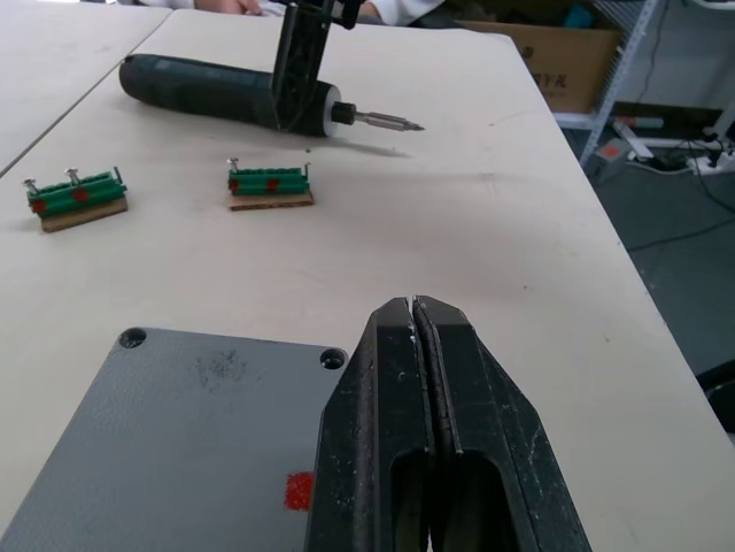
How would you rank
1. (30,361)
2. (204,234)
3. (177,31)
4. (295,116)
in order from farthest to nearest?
(177,31) → (295,116) → (204,234) → (30,361)

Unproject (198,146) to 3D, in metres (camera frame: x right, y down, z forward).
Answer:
(-0.118, -0.088, 0.310)

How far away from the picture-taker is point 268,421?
4.68 inches

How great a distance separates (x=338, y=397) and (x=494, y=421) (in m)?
0.023

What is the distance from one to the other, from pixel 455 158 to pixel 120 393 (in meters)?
0.270

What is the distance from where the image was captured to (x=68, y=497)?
0.337ft

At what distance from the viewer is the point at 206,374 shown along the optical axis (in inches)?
5.02

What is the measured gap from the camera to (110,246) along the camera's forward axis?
23.8cm

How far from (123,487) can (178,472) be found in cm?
1.2

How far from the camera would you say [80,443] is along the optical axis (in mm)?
111

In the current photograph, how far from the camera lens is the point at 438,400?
0.065 m

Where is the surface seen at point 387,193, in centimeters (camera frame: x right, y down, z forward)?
(1.2, -5.1, 28.9)

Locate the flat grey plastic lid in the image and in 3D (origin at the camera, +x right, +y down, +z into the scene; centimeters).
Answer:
(172, 437), at (-5.0, 4.1, 11.4)

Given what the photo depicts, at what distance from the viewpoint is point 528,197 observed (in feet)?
0.992

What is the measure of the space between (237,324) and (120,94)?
0.264m

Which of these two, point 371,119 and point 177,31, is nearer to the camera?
point 371,119

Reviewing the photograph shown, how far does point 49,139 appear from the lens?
0.999 ft

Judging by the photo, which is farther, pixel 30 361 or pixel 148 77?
pixel 148 77
